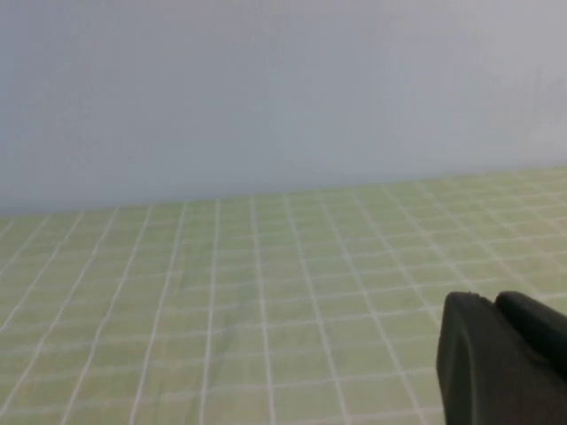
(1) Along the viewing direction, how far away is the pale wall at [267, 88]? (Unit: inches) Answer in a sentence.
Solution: The distance between the camera and the pale wall at [267, 88] comes out to 28.0 inches.
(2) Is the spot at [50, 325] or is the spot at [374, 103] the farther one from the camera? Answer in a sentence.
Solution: As for the spot at [50, 325] and the spot at [374, 103], the farther away is the spot at [374, 103].
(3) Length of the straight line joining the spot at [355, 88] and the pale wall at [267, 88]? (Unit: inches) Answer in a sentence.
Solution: A straight line from the spot at [355, 88] to the pale wall at [267, 88] would be 4.7 inches long.
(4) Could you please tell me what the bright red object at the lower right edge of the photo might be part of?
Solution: The object at the lower right edge is black, not bright red, and it is probably part of the gripper.
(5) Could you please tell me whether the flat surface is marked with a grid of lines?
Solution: Yes, pale lines form a grid across the flat surface.
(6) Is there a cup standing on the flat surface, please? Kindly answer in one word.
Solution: No
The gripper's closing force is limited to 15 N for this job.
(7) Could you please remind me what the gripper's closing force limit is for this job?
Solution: The gripper's closing force limit is 15 N.
